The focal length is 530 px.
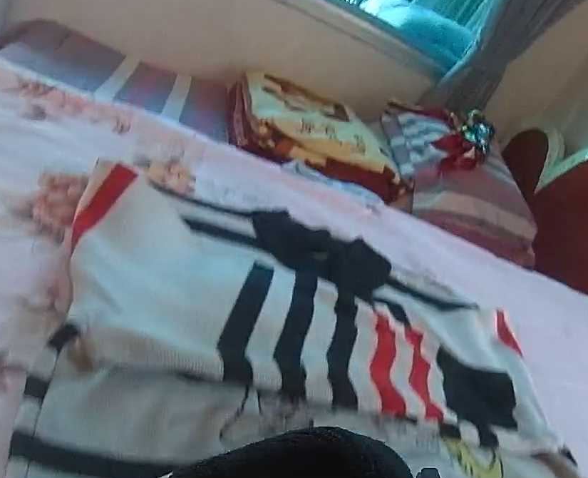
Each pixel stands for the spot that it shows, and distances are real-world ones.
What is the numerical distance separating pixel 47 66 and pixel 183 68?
58.6 centimetres

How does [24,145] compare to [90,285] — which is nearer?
[90,285]

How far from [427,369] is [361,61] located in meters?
1.796

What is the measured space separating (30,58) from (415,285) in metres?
1.416

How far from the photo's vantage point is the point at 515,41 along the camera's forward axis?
1.935m

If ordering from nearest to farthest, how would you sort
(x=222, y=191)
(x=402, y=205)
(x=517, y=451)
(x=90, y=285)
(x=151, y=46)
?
(x=90, y=285) → (x=517, y=451) → (x=222, y=191) → (x=402, y=205) → (x=151, y=46)

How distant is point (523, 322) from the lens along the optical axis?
637mm

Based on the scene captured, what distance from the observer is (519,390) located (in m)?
0.447

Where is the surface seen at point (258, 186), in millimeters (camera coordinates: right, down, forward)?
(-40, -58, 588)

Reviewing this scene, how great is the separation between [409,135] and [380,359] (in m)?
1.486

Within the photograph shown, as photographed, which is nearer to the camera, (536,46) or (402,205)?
(402,205)

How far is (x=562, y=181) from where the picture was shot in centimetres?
180.9

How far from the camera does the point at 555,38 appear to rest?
6.431 feet

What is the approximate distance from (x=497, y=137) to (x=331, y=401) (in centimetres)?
210.6

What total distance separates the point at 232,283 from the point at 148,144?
0.256 metres

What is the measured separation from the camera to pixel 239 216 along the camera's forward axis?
0.498 metres

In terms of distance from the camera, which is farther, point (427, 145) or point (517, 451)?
point (427, 145)

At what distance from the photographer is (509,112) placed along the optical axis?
2.132 meters

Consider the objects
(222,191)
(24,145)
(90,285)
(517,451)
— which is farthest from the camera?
(222,191)

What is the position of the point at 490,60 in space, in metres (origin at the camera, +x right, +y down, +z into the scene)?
(0.749, -0.752, 1.974)

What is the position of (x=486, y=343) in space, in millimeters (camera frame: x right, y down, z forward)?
(192, 102, 501)

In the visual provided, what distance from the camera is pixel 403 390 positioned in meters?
0.363

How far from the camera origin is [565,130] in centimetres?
200.6
